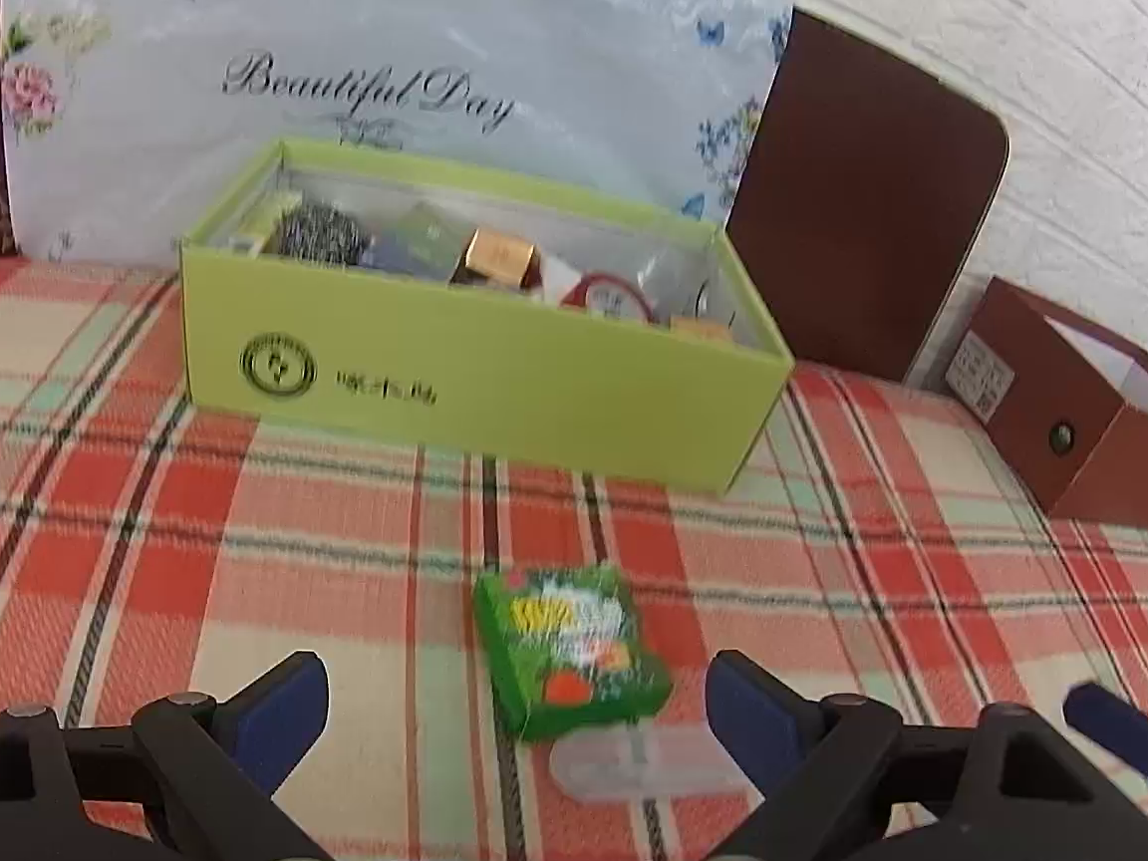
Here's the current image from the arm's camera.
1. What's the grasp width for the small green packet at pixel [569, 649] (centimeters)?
5.9 centimeters
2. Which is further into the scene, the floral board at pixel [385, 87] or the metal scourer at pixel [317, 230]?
The floral board
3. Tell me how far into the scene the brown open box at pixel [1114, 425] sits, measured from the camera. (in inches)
15.2 inches
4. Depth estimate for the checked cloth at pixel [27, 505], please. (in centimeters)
26.8 centimeters
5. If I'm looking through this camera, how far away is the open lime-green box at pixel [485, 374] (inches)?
12.8 inches
